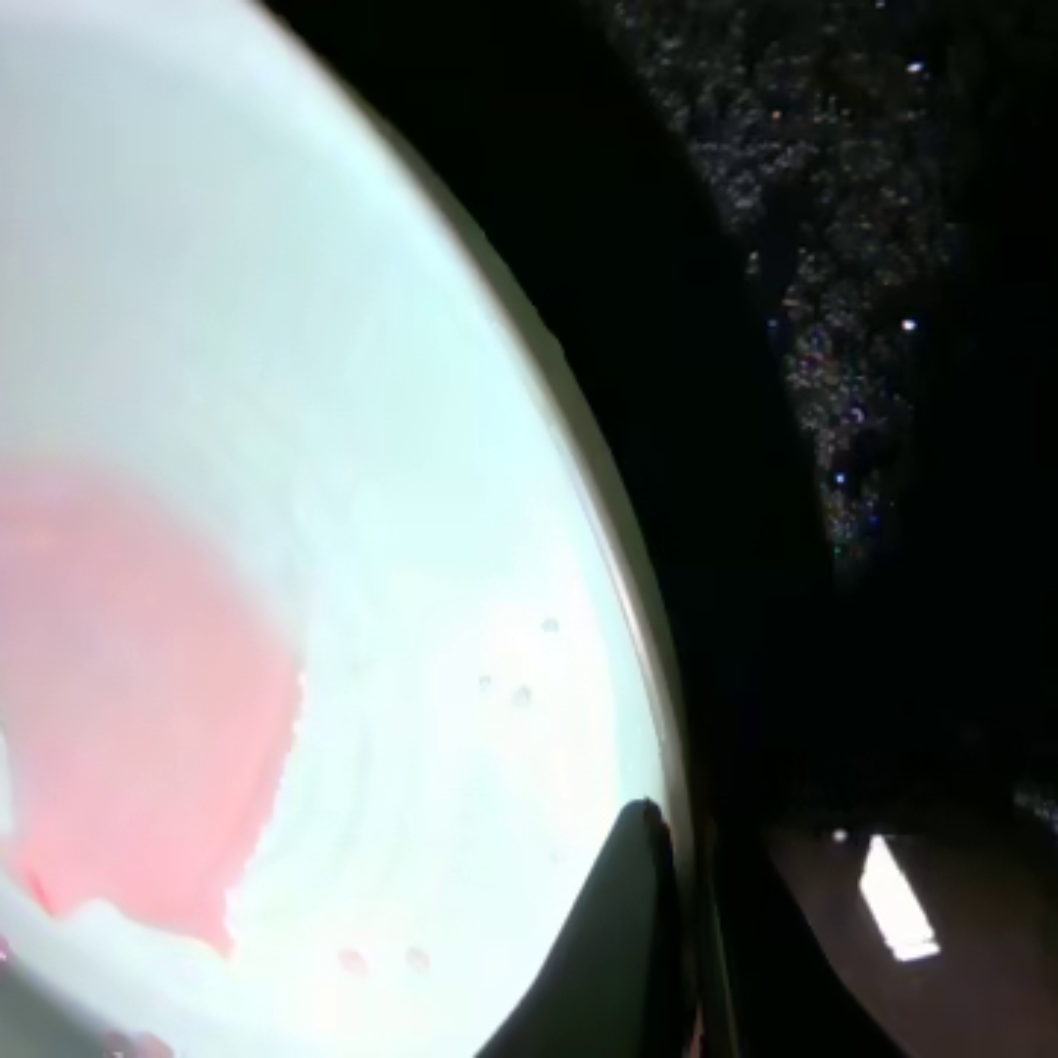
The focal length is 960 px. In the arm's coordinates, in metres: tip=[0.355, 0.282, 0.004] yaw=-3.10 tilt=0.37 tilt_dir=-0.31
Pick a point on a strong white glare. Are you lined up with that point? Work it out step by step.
Strong white glare: pixel (891, 900)
Where the gripper would land: (683, 830)
Offset right in the picture ~ 0.022 m
Offset up in the picture ~ -0.005 m
Picture right, in the arm's axes = (cos(yaw), sin(yaw)) = (cos(-3.10), sin(-3.10)) = (-0.999, -0.042)
Picture up, in the arm's axes = (-sin(yaw), cos(yaw)) = (0.042, -0.999)
Move = offset right * picture right + offset up * picture up = 0.022 * (-0.999, -0.042) + (-0.005) * (0.042, -0.999) = (-0.022, 0.004) m
New position = tip + move = (0.355, 0.282) + (-0.022, 0.004) = (0.333, 0.286) m
Distance to move = sqrt((-0.022)**2 + 0.004**2) = 0.022 m
Lined up (within 0.02 m)? 0.022 >= 0.02, so no
